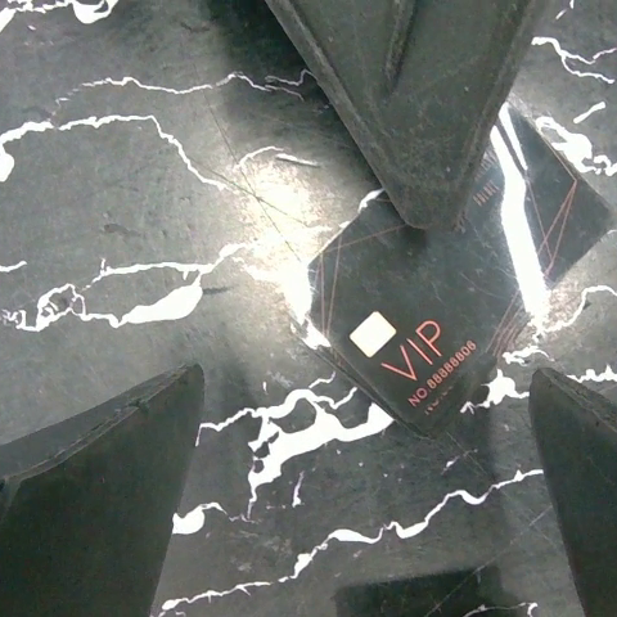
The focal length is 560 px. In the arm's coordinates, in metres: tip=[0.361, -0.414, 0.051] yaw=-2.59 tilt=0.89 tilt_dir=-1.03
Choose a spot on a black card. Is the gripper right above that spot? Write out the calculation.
Black card: pixel (428, 296)
Spot straight below the gripper: (362, 375)
Gap right in the picture ≈ 0.019 m
Gap up in the picture ≈ 0.023 m
Picture right, in the arm's axes = (cos(yaw), sin(yaw)) = (cos(-2.59), sin(-2.59)) = (-0.852, -0.524)
Picture up, in the arm's axes = (-sin(yaw), cos(yaw)) = (0.524, -0.852)
Move = gap right × picture right + gap up × picture up = 0.019 × (-0.852, -0.524) + 0.023 × (0.524, -0.852) = (-0.004, -0.030) m
Goal = tip + move = (0.361, -0.414) + (-0.004, -0.030) = (0.357, -0.444) m
Length of the move = √((-0.004)² + (-0.030)²) = 0.030 m
Lined up (within 0.02 m)? 0.030 ≥ 0.02, so no
